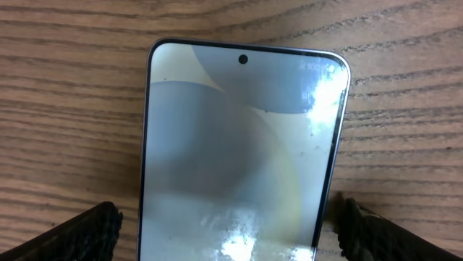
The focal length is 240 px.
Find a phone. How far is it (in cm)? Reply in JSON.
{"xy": [239, 145], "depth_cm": 9.1}
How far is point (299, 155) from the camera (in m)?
0.089
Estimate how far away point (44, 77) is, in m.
0.112
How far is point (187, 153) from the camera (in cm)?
9.5
